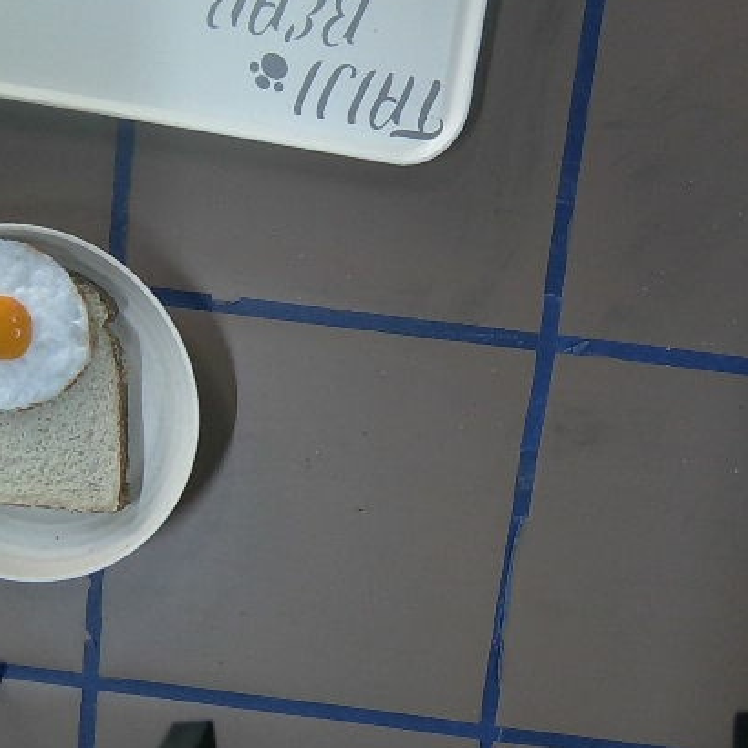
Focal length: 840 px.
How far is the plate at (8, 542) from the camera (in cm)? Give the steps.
Real size ≈ 20.4 cm
Edges: (21, 225), (21, 581)
Apparent size = 581 − 225 = 356 px
Depth = focal length × real size / apparent size = 840 × 20.4 / 356 = 48.1 cm
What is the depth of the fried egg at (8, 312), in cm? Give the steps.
Real size ≈ 9.1 cm
Edges: (8, 241), (8, 409)
Apparent size = 409 − 241 = 168 px
Depth = focal length × real size / apparent size = 840 × 9.1 / 168 = 45.5 cm
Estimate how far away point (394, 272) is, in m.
0.473
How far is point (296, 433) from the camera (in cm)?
49.1
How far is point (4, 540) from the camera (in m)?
0.499
